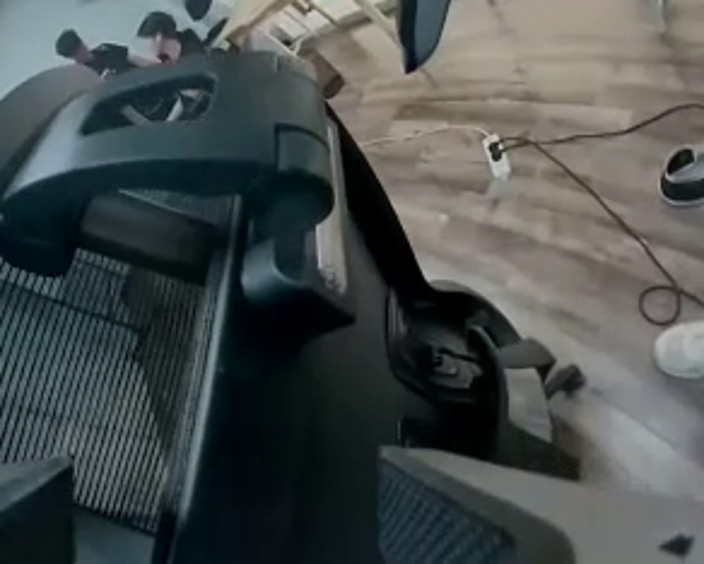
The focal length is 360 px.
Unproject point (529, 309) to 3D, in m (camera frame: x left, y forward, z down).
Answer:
(-0.497, 1.047, 0.076)

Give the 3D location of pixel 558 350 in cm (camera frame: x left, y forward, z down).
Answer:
(-54.4, 96.1, 17.4)

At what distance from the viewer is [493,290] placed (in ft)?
3.71

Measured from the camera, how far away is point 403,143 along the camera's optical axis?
1.57 meters

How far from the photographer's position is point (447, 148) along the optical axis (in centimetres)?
141.1

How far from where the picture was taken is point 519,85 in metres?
1.28

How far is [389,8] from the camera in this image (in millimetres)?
1950

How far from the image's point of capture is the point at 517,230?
3.737 ft

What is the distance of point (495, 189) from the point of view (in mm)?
1228

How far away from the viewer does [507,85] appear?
1.31 metres

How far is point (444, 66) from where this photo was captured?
5.105 ft
